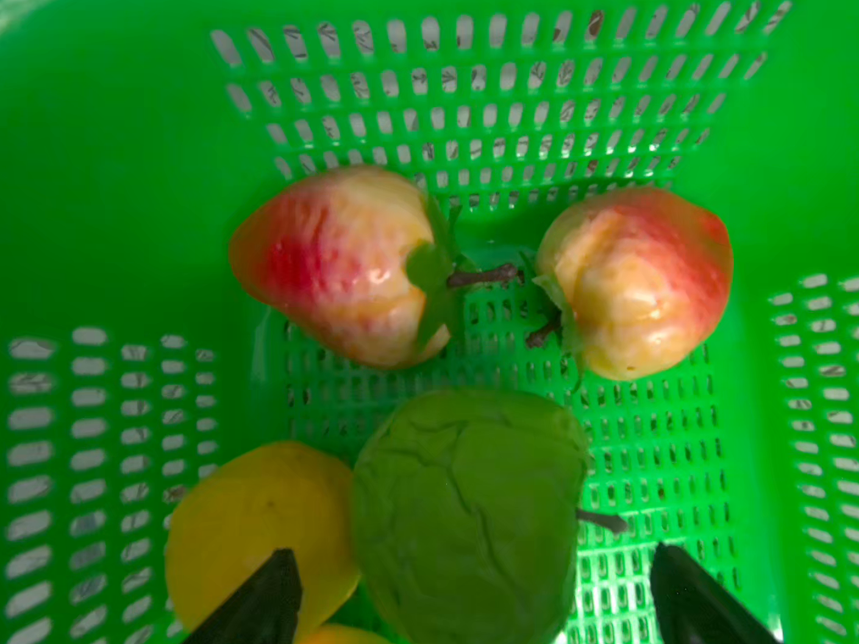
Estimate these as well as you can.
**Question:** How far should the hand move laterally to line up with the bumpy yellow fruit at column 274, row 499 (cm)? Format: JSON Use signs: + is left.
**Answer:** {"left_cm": 5.4}

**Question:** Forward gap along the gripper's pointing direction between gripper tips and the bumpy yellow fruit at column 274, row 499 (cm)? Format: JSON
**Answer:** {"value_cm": 2.2}

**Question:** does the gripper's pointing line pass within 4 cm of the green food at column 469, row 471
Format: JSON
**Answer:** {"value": true}

